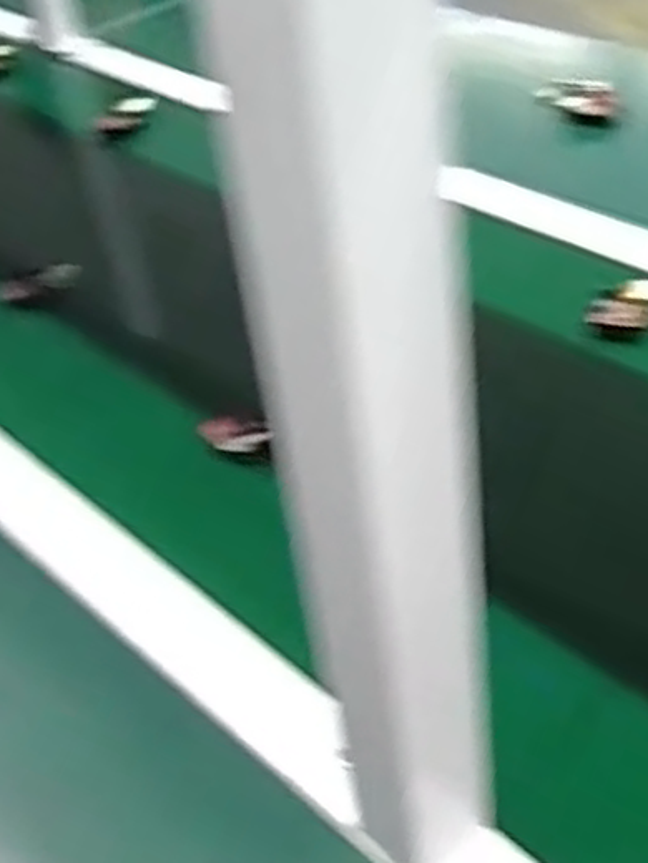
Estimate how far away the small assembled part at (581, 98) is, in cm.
96.5
